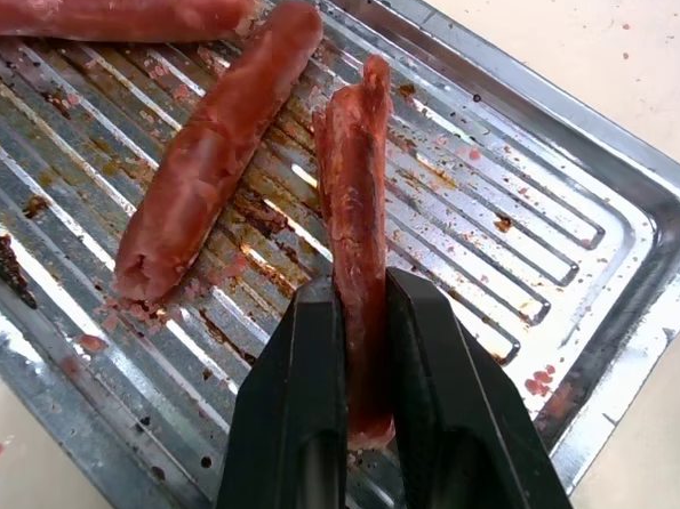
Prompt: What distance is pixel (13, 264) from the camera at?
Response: The camera is separated from pixel (13, 264) by 11.2 cm.

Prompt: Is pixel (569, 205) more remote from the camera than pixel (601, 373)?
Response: yes

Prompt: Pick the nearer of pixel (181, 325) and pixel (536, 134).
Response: Measured from the camera, the closer of pixel (181, 325) and pixel (536, 134) is pixel (181, 325).

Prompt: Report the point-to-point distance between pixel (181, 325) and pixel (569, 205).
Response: The Euclidean distance from pixel (181, 325) to pixel (569, 205) measures 11.2 cm.

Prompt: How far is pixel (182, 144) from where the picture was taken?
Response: From where the picture was taken, pixel (182, 144) is about 11.1 cm away.

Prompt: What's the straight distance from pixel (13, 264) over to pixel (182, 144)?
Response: The actual distance between pixel (13, 264) and pixel (182, 144) is close to 5.3 cm.

